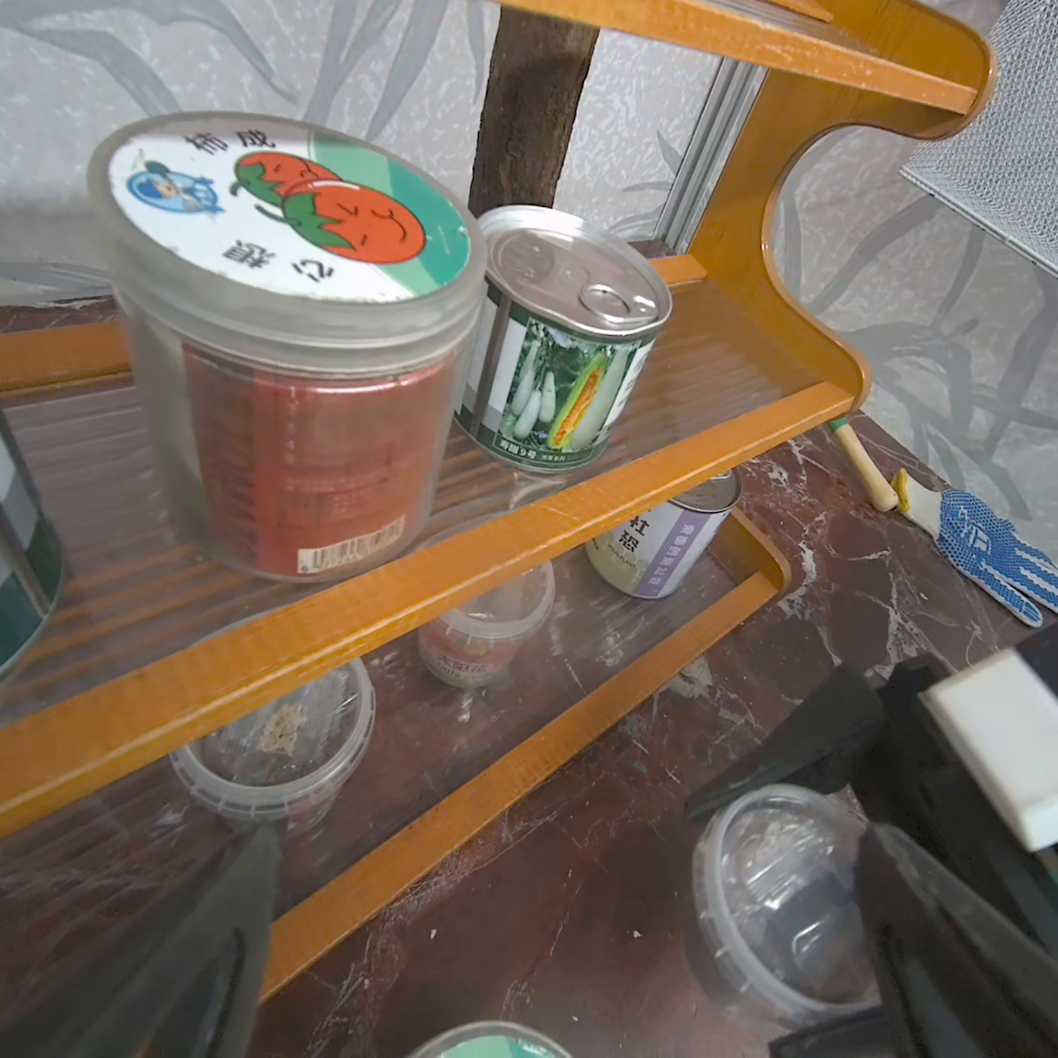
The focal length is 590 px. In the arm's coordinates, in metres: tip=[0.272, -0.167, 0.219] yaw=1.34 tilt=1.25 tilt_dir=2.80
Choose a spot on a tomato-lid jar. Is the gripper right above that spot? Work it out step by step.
Tomato-lid jar: pixel (286, 347)
Where the gripper would land: (409, 1025)
Offset right in the picture ≈ -0.064 m
Offset up in the picture ≈ 0.077 m
Picture right, in the arm's axes = (cos(yaw), sin(yaw)) = (cos(1.34), sin(1.34)) = (0.229, 0.973)
Picture up, in the arm's axes = (-sin(yaw), cos(yaw)) = (-0.973, 0.229)
Move = offset right × picture right + offset up × picture up = -0.064 × (0.229, 0.973) + 0.077 × (-0.973, 0.229) = (-0.090, -0.045) m
Target = tip + move = (0.272, -0.167) + (-0.090, -0.045) = (0.182, -0.212) m
Length of the move = √((-0.090)² + (-0.045)²) = 0.101 m
Lined up (within 0.02 m)? 0.101 ≥ 0.02, so no
